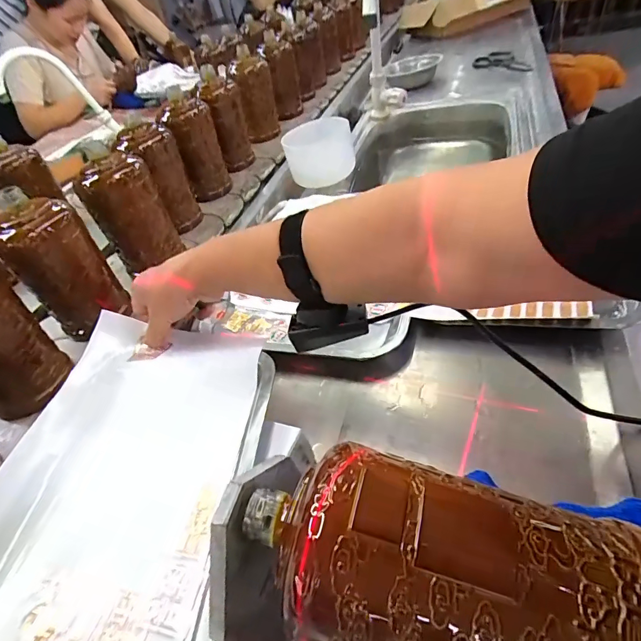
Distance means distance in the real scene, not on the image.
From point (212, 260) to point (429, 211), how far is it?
0.612 feet

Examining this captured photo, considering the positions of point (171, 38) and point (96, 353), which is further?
point (171, 38)

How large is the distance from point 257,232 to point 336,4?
4.690ft

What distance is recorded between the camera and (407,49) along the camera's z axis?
1646mm

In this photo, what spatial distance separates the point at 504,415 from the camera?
0.358m

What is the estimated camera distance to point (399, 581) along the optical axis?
0.525ft

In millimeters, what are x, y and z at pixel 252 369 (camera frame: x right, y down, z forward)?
(-67, 48, 412)

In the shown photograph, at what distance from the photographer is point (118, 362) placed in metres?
0.421

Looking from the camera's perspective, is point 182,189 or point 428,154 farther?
point 428,154

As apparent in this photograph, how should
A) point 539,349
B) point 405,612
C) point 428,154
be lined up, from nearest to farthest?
point 405,612 < point 539,349 < point 428,154

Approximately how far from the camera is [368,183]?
1.051 m

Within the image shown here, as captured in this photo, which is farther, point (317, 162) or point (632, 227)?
point (317, 162)

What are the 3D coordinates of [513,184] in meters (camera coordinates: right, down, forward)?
(0.101, -0.071, 0.218)

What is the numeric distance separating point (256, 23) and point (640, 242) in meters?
1.509

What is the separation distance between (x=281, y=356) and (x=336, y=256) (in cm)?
16.9

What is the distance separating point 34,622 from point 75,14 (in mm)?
1808

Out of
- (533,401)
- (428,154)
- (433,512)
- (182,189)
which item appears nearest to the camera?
(433,512)

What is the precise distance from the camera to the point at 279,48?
98.0 cm

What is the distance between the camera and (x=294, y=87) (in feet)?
3.343

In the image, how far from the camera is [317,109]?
3.463 feet

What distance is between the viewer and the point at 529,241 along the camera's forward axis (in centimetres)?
21.8

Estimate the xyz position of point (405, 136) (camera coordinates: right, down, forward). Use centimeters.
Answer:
(20.7, -45.0, 101.7)

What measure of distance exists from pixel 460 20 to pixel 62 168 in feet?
4.468
